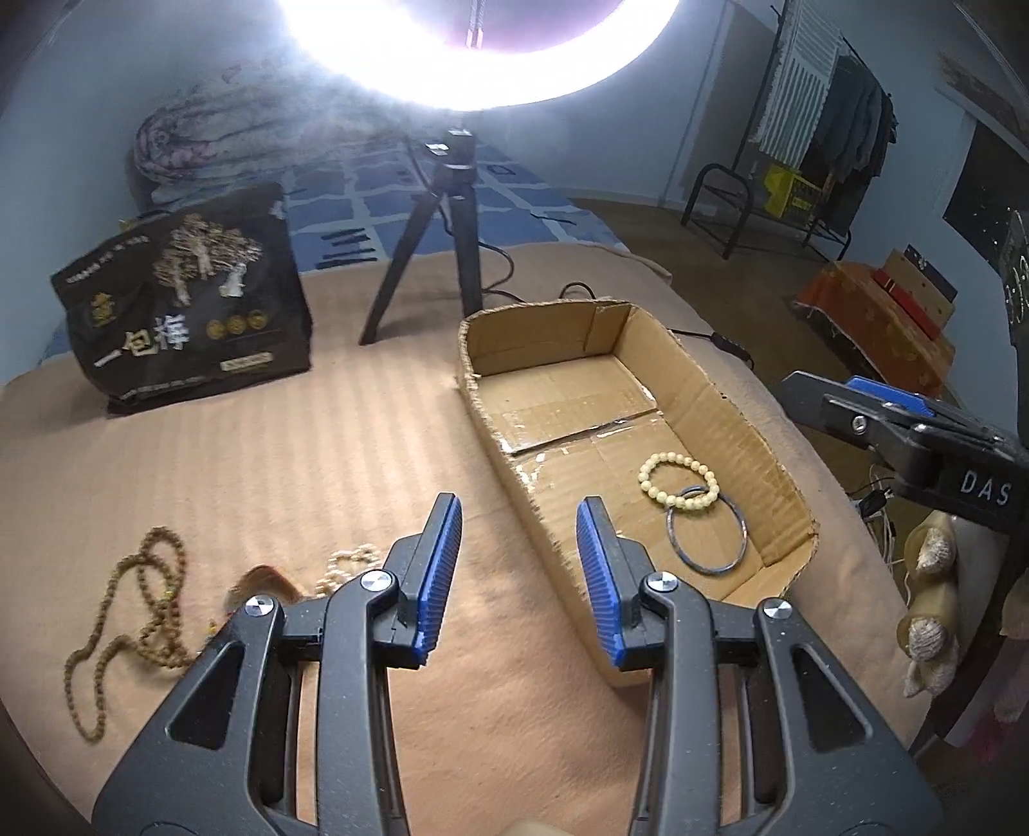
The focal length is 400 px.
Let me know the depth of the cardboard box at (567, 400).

32.1 centimeters

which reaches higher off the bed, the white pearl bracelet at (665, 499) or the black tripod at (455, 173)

the black tripod

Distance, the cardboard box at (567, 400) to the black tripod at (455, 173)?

19.7 centimeters

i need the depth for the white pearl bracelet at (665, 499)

26.4 centimeters

